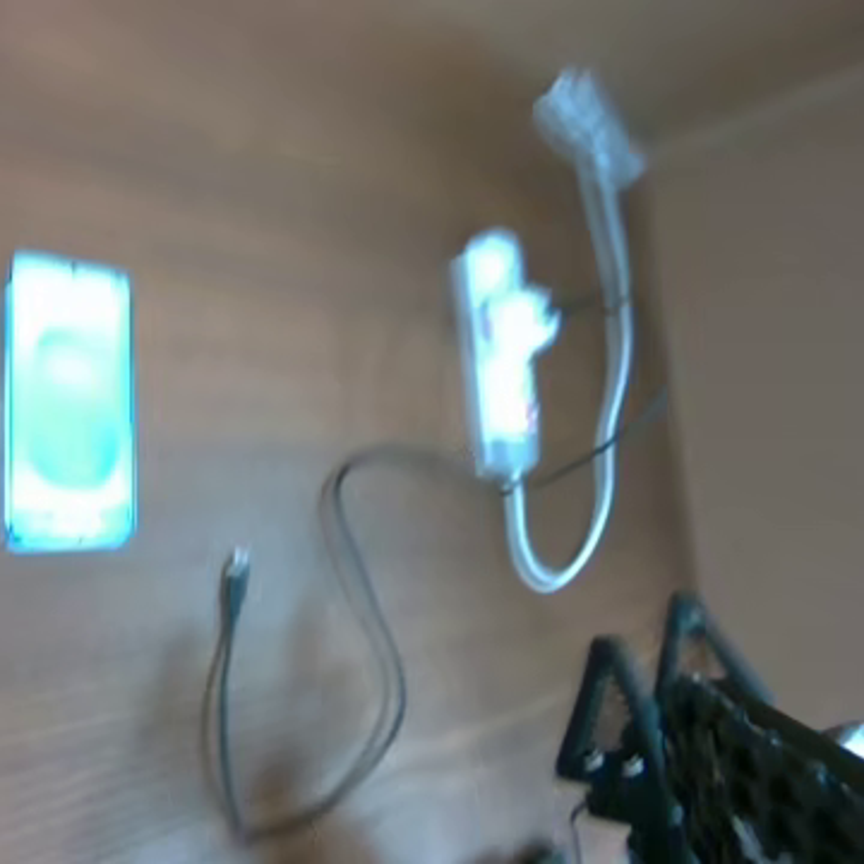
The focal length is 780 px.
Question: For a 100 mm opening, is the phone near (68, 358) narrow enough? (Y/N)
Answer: Y.

